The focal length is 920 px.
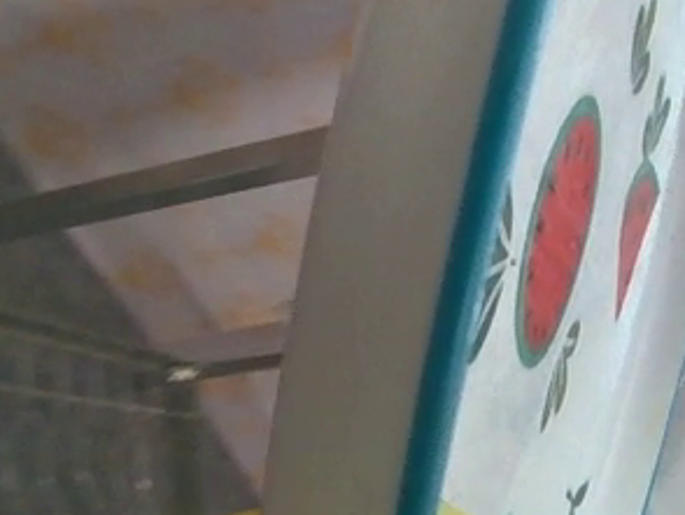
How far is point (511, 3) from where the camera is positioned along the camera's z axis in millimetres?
56

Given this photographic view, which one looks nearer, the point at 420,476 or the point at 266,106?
the point at 420,476

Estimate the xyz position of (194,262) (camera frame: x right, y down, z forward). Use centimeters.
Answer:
(-12.0, 0.3, 74.4)

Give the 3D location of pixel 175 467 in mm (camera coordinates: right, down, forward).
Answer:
(-131, 164, 724)

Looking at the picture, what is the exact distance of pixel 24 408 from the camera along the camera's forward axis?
0.585 meters

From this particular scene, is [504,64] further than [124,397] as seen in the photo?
No

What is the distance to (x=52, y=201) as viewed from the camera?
1.120ft

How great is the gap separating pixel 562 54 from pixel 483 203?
0.265ft

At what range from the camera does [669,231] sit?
0.705 feet

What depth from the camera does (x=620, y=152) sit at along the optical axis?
16.8cm

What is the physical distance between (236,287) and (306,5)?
0.267 meters

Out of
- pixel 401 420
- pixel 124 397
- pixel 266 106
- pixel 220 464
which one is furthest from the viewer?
pixel 220 464

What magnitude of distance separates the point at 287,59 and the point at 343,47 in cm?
3.9

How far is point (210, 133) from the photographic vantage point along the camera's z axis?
0.654 metres

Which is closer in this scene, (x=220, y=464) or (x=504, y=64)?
(x=504, y=64)

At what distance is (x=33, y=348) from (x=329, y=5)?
0.295 metres

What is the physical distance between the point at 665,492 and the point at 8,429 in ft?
1.291

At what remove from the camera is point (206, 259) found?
2.430 ft

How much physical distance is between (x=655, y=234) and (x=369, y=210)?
0.169m

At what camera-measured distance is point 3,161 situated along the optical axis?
661 millimetres

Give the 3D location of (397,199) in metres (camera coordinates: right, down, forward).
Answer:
(0.003, -0.004, 0.057)

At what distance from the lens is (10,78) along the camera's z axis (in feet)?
2.082

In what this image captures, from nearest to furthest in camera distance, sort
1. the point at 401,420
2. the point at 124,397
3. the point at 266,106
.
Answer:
the point at 401,420, the point at 266,106, the point at 124,397
